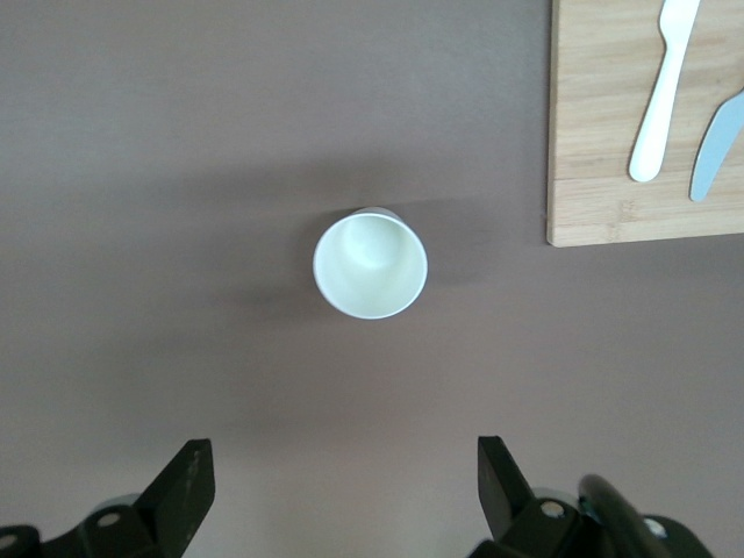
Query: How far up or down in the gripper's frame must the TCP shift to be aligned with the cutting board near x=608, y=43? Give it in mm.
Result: Up: 210 mm.
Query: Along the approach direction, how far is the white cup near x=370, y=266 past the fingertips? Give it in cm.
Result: 21.9 cm.
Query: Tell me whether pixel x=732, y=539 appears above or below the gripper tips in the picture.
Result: Below.
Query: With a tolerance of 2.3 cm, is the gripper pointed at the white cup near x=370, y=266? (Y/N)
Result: N.
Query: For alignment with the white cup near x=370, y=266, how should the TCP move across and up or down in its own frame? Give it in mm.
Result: Right: 9 mm, up: 47 mm.
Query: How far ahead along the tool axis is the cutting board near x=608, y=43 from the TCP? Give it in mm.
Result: 178 mm.
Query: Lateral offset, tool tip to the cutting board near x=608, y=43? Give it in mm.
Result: Right: 180 mm.
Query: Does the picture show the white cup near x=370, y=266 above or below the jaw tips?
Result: Above.
